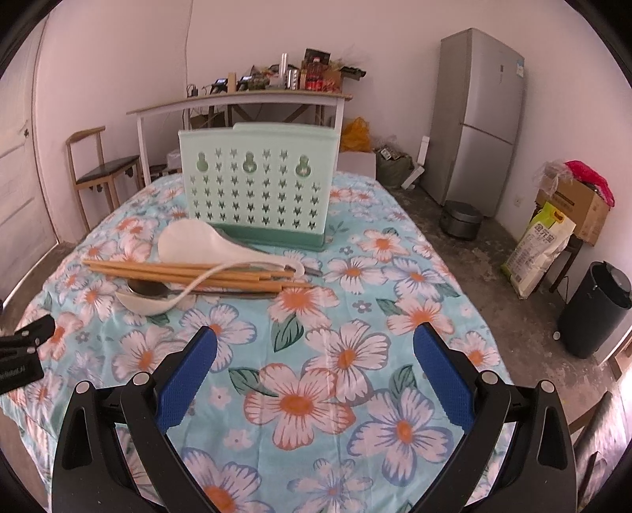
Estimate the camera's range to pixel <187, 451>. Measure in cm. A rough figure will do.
The camera is 10 cm from pixel <187, 451>.

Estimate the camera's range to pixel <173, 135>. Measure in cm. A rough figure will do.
The camera is 190 cm from pixel <173, 135>.

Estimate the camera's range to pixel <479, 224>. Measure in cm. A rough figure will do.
The camera is 131 cm from pixel <479, 224>.

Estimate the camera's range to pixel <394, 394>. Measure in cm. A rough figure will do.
The camera is 15 cm from pixel <394, 394>.

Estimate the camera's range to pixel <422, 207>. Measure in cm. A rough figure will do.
The camera is 176 cm from pixel <422, 207>.

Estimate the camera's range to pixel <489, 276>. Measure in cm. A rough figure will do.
The camera is 109 cm from pixel <489, 276>.

